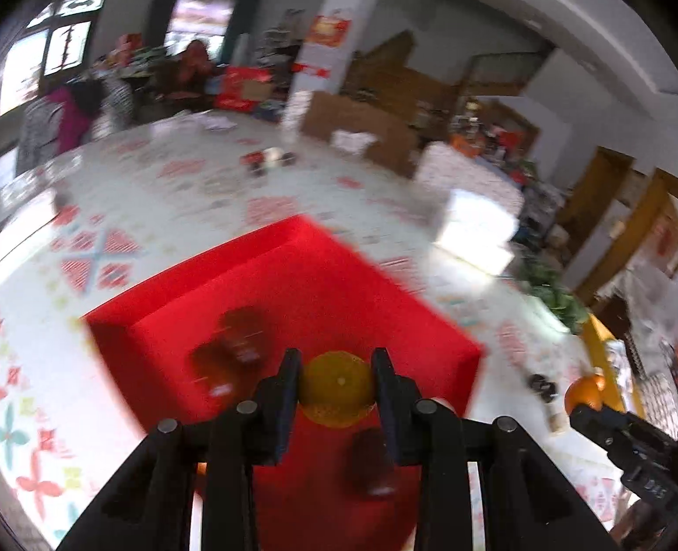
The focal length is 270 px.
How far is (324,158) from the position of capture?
0.560 metres

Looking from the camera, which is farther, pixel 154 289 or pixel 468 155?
pixel 468 155

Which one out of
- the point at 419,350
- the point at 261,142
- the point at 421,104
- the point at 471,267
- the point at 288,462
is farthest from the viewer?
the point at 421,104

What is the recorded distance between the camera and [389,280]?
24.6cm

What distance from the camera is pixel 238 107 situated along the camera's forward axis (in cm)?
209.9

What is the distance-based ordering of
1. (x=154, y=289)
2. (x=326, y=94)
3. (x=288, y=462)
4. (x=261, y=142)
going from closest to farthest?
1. (x=288, y=462)
2. (x=154, y=289)
3. (x=261, y=142)
4. (x=326, y=94)

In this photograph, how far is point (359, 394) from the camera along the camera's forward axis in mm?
96

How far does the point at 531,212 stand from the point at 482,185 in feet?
10.788

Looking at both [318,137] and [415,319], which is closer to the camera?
[415,319]

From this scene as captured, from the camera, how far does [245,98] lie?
6.753 ft

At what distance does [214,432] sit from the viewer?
0.058m

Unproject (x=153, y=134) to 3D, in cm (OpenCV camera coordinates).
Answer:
(-40.6, -31.6, 42.9)

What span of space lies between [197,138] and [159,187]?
0.810ft

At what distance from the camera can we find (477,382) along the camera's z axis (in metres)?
0.186

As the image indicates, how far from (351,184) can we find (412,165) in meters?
0.462

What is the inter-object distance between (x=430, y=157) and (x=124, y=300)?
0.896 m

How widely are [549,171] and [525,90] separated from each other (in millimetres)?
1456

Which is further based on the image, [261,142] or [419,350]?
[261,142]

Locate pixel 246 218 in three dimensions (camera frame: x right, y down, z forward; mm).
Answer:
(-109, -68, 302)

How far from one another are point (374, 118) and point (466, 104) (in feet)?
7.472

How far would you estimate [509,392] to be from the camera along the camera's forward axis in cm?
23.5

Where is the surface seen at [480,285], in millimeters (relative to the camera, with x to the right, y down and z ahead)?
(221, 14, 380)

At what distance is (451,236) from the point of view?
39.5cm
